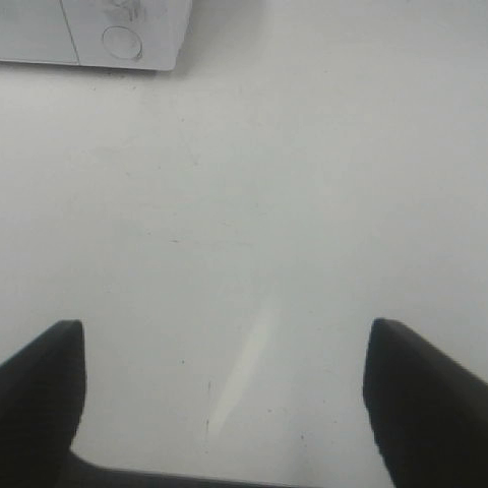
Q1. Relative to the hand, does the white microwave at x=138, y=35 fall on the left or right?
A1. Left.

Q2. up or down in the picture so the gripper points at the white microwave at x=138, y=35
A2. Up.

Q3. How far forward must the end effector still travel before its fingertips draw even with the white microwave at x=138, y=35? Roughly is fine.
A3. 39 centimeters.

